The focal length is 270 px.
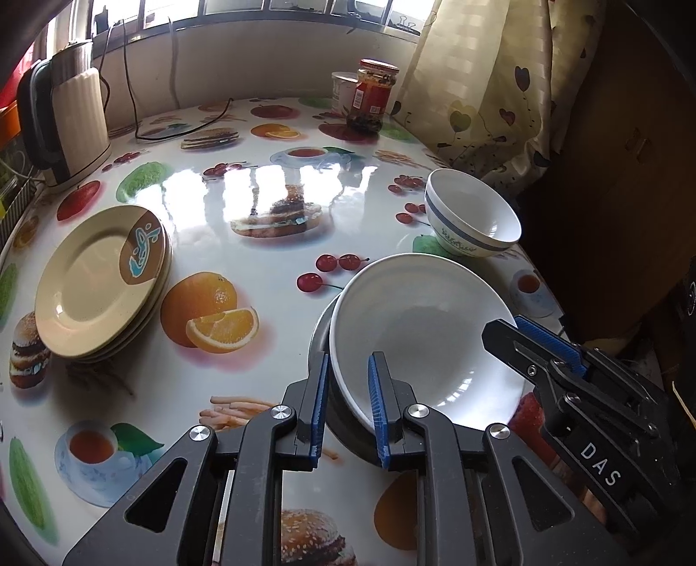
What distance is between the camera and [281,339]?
0.18 meters

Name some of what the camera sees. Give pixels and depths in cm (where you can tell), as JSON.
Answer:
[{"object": "electric kettle", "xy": [65, 126]}, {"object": "white shallow bowl", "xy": [426, 335], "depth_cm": 15.7}, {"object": "blue-striped white bowl", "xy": [472, 213], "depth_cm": 27.0}, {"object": "curtain", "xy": [483, 87], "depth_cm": 38.6}, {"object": "white tub", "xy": [344, 89], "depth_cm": 39.2}, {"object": "metal bowl", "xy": [320, 344]}]

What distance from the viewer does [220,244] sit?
217 mm

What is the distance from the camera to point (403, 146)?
0.41 m

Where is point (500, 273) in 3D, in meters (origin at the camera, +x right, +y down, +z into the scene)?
(0.178, -0.022, 0.272)

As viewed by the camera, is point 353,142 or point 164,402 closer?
point 164,402

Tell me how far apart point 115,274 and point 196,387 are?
0.11 m

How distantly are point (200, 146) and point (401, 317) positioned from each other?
365 millimetres

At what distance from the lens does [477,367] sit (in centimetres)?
14.5

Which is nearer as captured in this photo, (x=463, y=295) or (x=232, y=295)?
(x=463, y=295)

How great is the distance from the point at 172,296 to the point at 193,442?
0.514ft

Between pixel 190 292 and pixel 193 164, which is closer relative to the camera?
pixel 190 292

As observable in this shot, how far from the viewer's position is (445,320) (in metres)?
0.16

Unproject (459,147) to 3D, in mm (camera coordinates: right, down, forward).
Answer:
(262, -335, 514)

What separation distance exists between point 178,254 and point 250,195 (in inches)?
4.03

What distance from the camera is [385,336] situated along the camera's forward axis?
148 mm

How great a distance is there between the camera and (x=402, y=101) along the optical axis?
501 mm

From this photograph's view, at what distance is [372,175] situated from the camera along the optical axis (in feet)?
1.07
